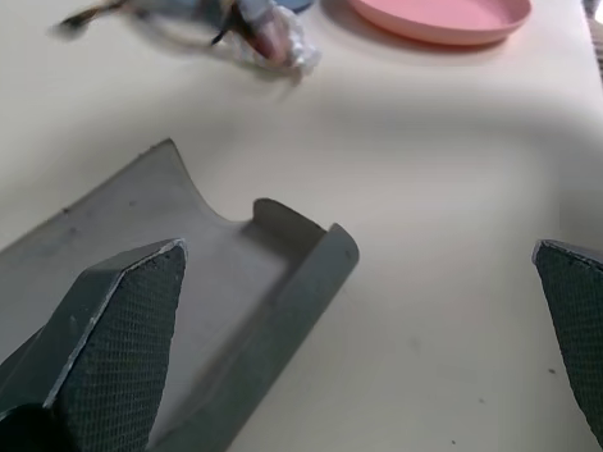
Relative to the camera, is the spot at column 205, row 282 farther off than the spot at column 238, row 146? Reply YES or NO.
NO
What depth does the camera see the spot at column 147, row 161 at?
29.7 centimetres
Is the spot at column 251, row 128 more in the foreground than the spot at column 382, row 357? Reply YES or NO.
NO
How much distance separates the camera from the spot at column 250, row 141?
32.6 centimetres
